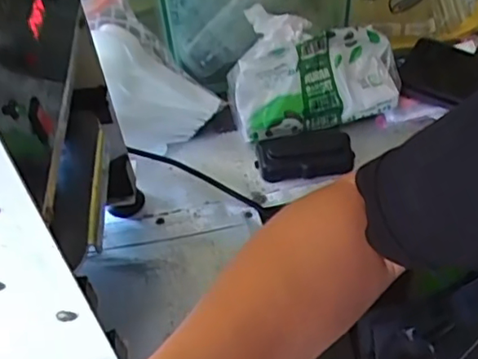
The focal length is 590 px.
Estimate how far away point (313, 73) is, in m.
0.64
